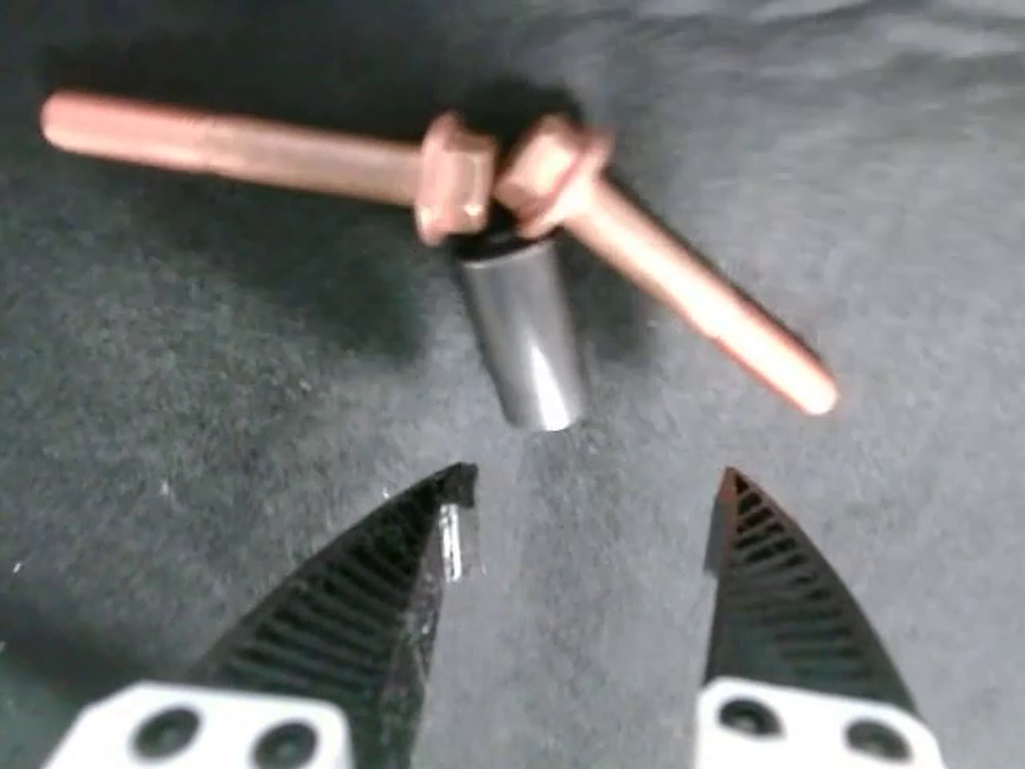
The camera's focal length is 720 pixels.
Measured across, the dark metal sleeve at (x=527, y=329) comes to 2 centimetres.
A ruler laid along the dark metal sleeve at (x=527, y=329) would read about 4 centimetres.
